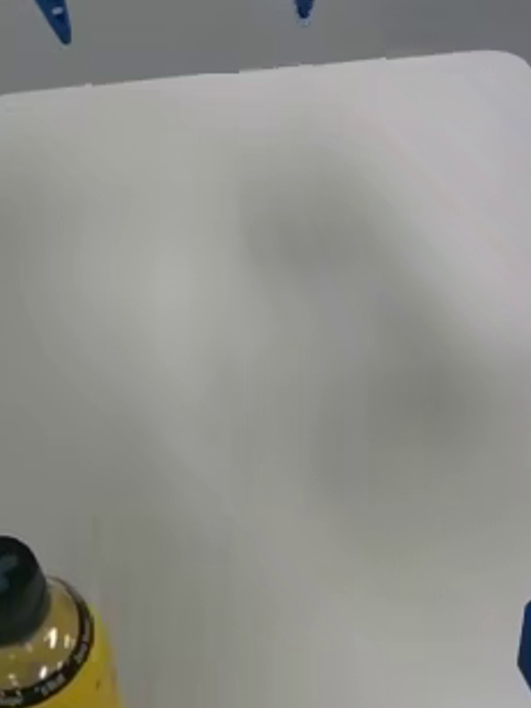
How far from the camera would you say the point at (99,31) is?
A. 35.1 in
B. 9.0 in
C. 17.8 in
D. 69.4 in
D
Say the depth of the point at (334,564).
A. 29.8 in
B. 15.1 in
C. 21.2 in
C
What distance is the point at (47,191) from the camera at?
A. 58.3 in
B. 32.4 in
B
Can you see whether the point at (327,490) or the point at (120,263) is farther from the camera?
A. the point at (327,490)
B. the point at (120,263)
B
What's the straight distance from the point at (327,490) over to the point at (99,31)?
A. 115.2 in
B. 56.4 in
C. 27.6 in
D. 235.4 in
B
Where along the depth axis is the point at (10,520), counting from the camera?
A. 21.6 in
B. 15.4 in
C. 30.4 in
A
